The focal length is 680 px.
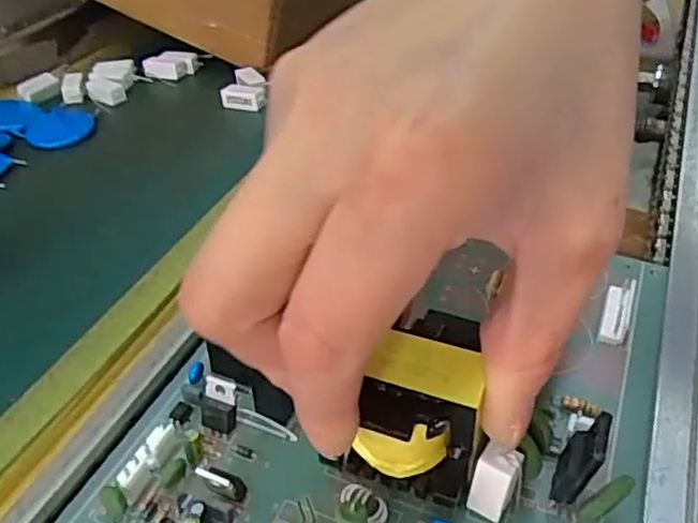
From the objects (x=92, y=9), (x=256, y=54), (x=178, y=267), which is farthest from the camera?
(x=92, y=9)

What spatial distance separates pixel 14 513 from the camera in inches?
7.08

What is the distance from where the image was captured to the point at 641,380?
8.39 inches

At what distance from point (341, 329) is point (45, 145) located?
26.8 cm

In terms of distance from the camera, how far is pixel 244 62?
1.270 feet

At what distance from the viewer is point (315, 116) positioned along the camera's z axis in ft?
0.406

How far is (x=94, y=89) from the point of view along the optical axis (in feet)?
1.237

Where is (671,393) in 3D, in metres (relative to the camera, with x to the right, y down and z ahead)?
(0.098, 0.040, 0.206)

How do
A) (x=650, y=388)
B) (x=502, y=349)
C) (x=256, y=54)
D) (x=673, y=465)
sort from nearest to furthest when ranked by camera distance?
1. (x=502, y=349)
2. (x=673, y=465)
3. (x=650, y=388)
4. (x=256, y=54)

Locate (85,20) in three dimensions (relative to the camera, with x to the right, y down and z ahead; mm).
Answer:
(-163, -149, 421)

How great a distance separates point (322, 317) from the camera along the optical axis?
0.127 meters

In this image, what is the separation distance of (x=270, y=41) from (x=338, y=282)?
28.1 cm

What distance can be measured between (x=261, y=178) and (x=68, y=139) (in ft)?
0.821

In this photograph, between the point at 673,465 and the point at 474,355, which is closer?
the point at 474,355

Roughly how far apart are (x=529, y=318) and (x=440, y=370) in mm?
26

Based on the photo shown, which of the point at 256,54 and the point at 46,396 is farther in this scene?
the point at 256,54

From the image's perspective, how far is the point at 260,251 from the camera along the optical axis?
0.130 meters

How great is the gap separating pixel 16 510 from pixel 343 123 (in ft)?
0.457

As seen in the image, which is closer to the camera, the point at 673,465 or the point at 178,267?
the point at 673,465

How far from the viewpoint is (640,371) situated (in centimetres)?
21.6

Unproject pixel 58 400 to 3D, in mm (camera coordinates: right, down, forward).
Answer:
(-85, 40, 198)

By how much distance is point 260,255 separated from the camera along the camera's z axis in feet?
0.428
